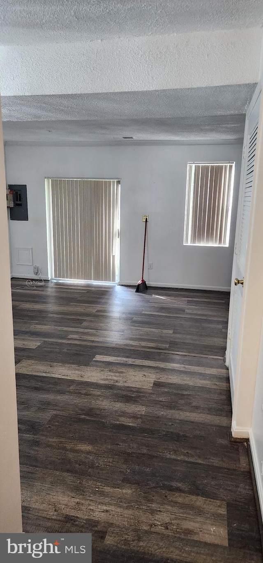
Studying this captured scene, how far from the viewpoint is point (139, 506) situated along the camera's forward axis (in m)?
1.78

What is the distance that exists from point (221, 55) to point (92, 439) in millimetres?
2476

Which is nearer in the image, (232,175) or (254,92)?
(254,92)

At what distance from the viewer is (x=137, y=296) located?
18.8 ft

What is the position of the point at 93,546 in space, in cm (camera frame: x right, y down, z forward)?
(-17, 116, 157)

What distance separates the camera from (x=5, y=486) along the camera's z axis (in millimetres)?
1234

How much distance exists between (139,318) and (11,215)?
348 centimetres

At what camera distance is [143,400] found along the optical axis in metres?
2.75

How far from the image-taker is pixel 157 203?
19.7ft

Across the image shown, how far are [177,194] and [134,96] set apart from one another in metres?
3.53

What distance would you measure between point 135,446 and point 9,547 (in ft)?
3.54

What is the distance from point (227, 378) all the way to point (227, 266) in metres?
3.13

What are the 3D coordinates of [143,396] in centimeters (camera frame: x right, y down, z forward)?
(9, 89, 280)

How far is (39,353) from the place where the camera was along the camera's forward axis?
11.6 ft

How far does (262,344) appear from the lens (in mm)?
2016

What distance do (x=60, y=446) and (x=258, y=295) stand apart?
1.50 metres

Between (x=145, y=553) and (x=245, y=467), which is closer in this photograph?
(x=145, y=553)

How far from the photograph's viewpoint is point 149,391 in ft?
9.42

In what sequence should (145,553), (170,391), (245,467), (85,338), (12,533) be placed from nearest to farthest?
(12,533), (145,553), (245,467), (170,391), (85,338)

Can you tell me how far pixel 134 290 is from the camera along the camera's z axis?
19.9 feet

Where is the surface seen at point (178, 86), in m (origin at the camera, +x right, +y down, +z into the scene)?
(0.29, -1.21, 2.23)

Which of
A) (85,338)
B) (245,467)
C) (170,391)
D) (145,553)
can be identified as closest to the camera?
(145,553)

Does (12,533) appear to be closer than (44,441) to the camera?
Yes
